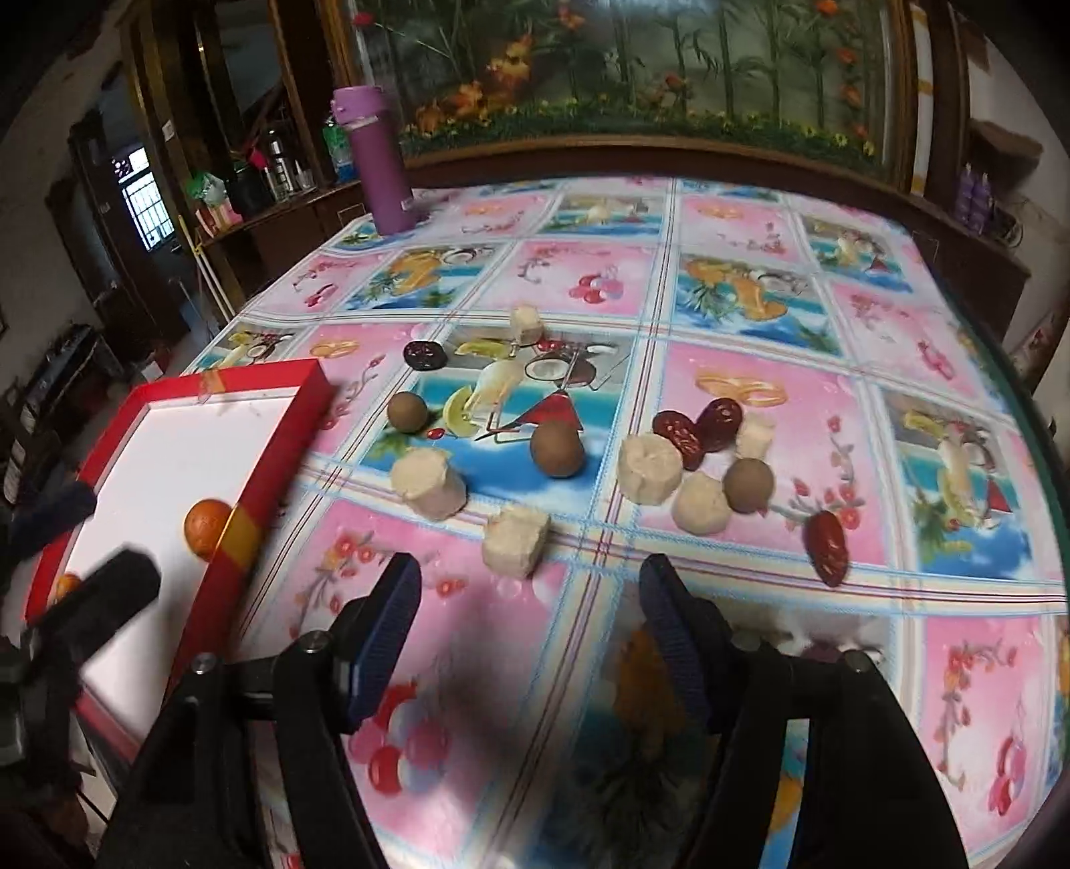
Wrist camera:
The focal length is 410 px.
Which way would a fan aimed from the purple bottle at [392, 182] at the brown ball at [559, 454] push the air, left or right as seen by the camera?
right
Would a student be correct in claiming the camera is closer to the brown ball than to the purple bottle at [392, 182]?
yes
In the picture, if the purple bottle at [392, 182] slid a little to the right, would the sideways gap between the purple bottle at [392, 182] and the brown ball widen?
no
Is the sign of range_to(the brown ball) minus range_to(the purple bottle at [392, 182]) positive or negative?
negative
